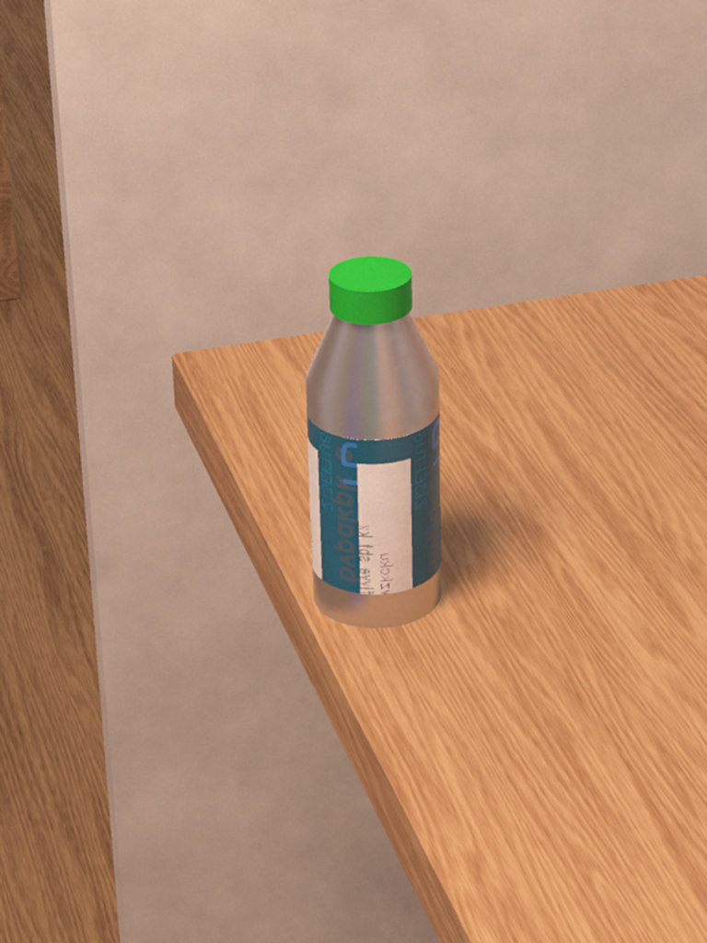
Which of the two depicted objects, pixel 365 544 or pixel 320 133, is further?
pixel 320 133

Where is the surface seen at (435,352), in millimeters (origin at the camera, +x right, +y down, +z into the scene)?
(37, -53, 1244)

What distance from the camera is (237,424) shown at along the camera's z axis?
118.9 cm

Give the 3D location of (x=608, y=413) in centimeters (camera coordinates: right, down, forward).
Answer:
(10.9, -2.5, 119.0)

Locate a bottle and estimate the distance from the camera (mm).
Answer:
(374,452), 1009 mm

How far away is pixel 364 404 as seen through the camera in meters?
1.00

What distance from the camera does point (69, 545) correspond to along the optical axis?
2.86 meters

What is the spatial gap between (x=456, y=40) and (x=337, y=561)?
48.2 cm

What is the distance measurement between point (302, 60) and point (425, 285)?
0.495 feet

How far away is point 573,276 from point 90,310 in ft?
0.88

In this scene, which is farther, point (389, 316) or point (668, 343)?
point (668, 343)

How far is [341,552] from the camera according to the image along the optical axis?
103.4 centimetres

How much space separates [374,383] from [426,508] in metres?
0.06

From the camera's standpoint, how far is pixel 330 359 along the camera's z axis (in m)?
1.00

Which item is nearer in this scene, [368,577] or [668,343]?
[368,577]

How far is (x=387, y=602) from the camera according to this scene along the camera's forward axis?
3.414ft

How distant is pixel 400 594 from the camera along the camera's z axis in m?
1.04

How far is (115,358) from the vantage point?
1.47m
